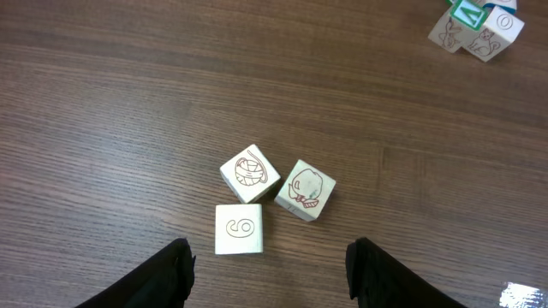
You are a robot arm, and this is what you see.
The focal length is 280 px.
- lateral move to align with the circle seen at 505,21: Right: 203 mm.
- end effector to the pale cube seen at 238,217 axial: 68 mm.
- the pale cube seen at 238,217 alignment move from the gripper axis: Left: 22 mm, then down: 40 mm.
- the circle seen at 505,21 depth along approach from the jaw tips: 198 mm.
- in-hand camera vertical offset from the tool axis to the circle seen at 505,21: Up: 71 mm.
